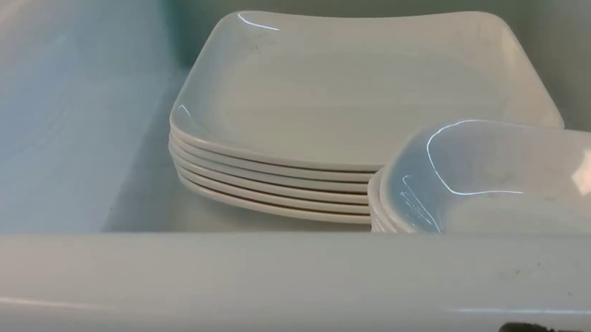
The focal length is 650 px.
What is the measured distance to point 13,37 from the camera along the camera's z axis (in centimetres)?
31.8

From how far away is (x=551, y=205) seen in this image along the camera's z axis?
0.299 meters

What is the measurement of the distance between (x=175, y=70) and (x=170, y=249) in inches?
17.96

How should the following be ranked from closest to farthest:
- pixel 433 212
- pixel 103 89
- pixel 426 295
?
pixel 426 295, pixel 433 212, pixel 103 89

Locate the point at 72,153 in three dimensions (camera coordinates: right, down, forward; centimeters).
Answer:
(-12.6, -0.7, 37.3)

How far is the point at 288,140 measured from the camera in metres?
0.418

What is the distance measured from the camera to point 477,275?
129mm

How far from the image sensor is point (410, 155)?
30.2 centimetres

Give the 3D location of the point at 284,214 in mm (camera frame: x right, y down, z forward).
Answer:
(-7, 28, 371)

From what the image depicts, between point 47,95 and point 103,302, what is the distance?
0.243 m

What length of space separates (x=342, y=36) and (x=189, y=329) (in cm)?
43.4

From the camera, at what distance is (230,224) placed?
0.399 meters

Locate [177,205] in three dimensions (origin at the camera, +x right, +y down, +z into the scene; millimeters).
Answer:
(-77, 26, 420)

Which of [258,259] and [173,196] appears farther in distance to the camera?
[173,196]

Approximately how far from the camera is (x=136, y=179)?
448 mm

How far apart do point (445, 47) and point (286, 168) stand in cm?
22.1

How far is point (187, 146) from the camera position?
37.6 cm

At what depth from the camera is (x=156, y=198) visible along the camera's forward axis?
1.400 feet

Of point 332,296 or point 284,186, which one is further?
point 284,186

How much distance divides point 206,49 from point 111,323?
1.285 ft

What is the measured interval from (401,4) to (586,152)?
0.992 ft

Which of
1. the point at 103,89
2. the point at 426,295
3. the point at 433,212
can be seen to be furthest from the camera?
the point at 103,89

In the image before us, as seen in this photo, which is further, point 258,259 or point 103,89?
point 103,89
